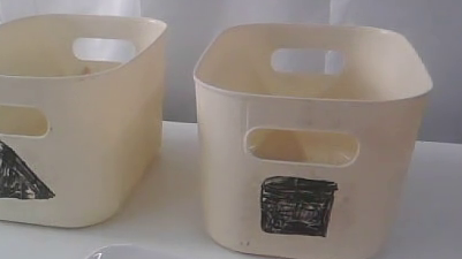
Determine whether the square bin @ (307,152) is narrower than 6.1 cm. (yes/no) No.
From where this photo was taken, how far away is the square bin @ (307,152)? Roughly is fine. That's 0.47 m.
